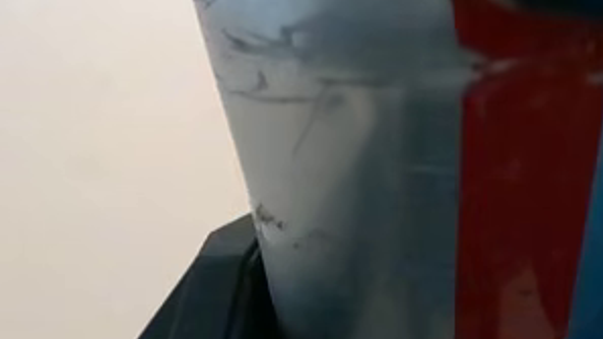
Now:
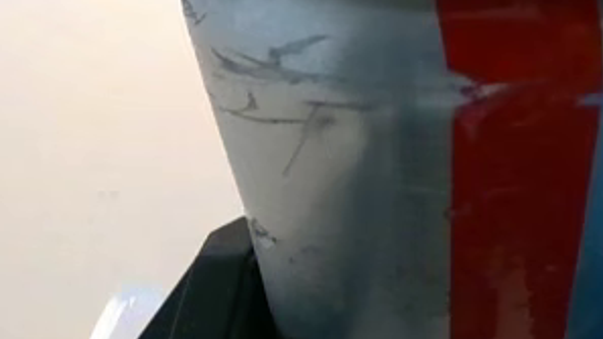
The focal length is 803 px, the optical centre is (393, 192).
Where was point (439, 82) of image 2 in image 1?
moved
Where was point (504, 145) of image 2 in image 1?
moved
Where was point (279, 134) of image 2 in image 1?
moved
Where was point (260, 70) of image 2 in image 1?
moved
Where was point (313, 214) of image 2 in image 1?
moved
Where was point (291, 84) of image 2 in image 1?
moved
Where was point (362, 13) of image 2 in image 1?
moved
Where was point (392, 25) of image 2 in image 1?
moved
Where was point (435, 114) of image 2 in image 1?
moved
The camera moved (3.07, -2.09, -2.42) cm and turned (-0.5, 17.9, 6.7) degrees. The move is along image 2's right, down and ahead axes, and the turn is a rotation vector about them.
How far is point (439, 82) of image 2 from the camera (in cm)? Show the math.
In image 1: it moved, so can't triangulate
Depth by eye: about 6.8 cm
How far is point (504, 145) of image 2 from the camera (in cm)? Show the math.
In image 1: it moved, so can't triangulate
Depth by eye: about 7.2 cm
